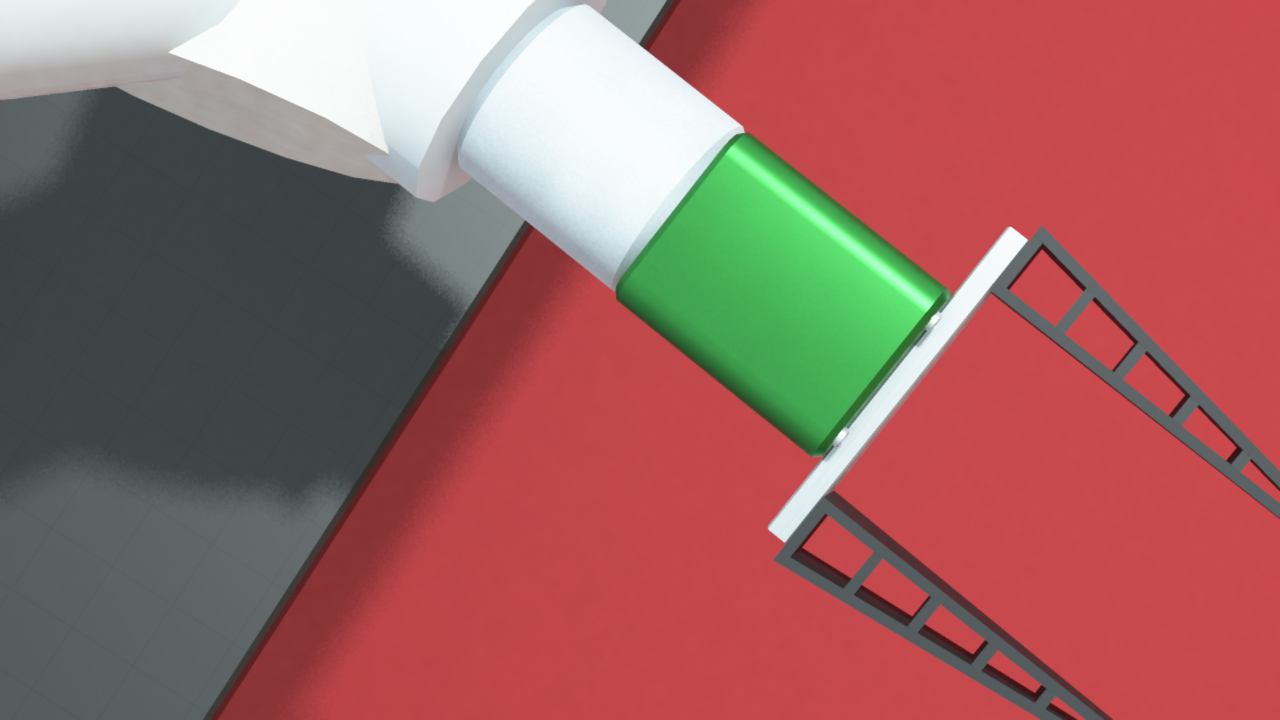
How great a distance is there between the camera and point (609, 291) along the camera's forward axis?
55.90 inches

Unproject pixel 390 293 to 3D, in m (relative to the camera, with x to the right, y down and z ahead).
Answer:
(-0.085, -0.023, 0.800)

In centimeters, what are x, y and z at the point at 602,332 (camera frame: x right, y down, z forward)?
(-2.3, -1.7, 141.7)

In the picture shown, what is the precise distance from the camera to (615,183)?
547 millimetres

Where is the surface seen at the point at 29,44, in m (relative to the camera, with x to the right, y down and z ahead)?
(-0.128, -0.066, 0.496)

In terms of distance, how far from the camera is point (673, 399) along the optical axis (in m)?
1.42

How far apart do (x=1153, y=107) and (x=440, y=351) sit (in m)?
0.77

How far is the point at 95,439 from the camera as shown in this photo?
0.79 m

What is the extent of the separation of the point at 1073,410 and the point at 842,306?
3.003ft

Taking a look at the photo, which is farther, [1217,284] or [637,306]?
[1217,284]

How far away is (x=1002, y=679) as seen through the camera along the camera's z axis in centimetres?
55.4

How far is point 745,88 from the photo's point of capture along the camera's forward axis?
143.6cm

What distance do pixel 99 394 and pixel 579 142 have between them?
11.89 inches

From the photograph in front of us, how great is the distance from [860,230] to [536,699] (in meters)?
0.89

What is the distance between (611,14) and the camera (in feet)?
2.67

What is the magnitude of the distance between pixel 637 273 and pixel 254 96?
98 millimetres

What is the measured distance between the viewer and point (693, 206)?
1.783ft

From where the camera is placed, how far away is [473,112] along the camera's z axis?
1.826 feet

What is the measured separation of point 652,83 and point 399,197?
26.2 centimetres

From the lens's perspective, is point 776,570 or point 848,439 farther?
point 776,570
